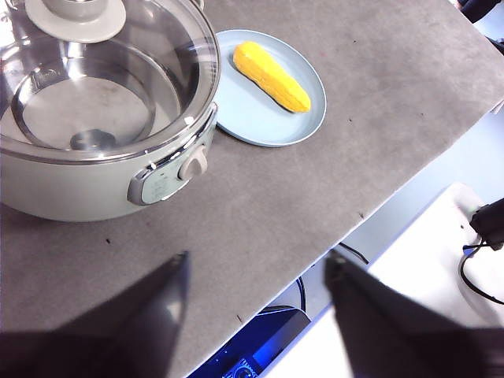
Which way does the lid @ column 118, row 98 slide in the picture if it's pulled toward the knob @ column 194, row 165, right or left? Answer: right
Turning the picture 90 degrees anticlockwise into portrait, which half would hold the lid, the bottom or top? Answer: bottom
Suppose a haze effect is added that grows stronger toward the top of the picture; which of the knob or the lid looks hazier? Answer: the lid
